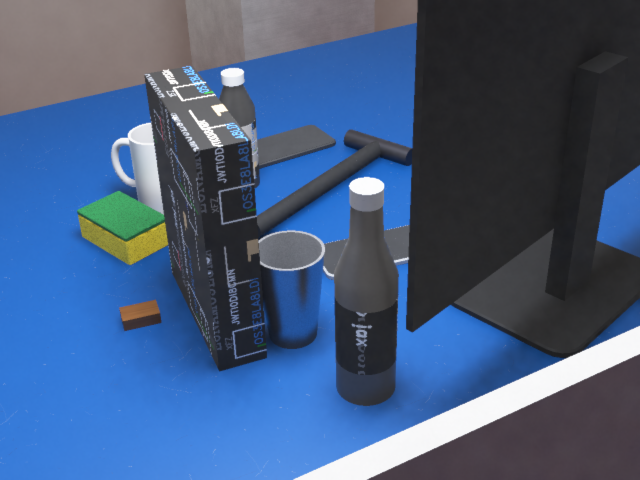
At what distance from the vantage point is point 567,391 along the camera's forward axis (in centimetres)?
53.9

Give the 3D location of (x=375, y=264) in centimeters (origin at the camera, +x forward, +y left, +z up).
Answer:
(79.0, -5.0, -2.2)

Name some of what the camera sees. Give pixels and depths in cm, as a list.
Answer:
- block (140,315): 97.8 cm
- box (209,213): 81.6 cm

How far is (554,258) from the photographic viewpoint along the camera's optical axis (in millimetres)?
973

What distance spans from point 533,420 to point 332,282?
0.526 metres

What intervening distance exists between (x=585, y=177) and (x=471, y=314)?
0.640ft

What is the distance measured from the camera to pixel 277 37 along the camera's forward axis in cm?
228.1

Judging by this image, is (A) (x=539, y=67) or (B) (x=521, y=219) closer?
(A) (x=539, y=67)

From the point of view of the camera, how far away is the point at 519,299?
99.2 centimetres

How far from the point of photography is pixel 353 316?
813 mm

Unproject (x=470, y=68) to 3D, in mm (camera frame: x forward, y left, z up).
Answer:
(723, -123, 140)

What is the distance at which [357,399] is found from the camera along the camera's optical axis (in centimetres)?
86.7

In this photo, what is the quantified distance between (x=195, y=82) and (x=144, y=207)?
0.868 feet

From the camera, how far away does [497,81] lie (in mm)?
762

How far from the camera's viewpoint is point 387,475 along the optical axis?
48.7cm

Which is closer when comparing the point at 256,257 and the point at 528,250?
the point at 256,257

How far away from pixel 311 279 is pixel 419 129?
245 millimetres

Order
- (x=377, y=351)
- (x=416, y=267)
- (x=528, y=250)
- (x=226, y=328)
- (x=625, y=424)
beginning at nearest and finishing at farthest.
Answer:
(x=625, y=424), (x=416, y=267), (x=377, y=351), (x=226, y=328), (x=528, y=250)
